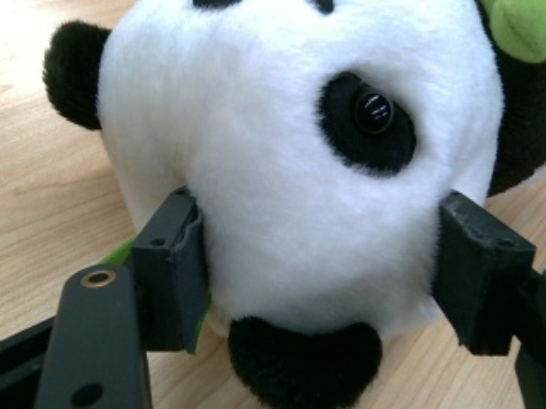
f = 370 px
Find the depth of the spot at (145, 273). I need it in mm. ~71 millimeters
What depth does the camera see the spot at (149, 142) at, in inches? ~4.4 inches
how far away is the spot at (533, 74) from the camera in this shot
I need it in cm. ~9.9 centimeters
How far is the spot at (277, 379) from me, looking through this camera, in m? ~0.091 meters
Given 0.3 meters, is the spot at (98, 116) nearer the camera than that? yes
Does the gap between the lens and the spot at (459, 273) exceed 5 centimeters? yes
